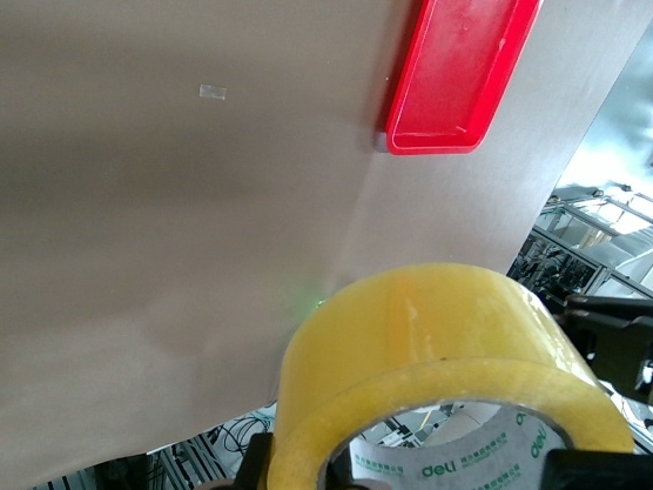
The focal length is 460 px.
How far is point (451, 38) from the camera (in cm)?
68.8
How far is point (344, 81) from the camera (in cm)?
61.2
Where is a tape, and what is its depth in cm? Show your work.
Position in the image: (410, 337)
Edge pixels: (277, 414), (613, 407)
Size in the image = √((613 − 277)² + (414 − 407)²) = 336 px
Real size ≈ 9.1 cm
Depth = focal length × real size ÷ size in the image = 460 × 9.1 ÷ 336 = 12.5 cm
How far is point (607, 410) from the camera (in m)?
0.120
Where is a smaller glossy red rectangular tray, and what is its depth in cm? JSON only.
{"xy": [468, 41], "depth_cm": 71.3}
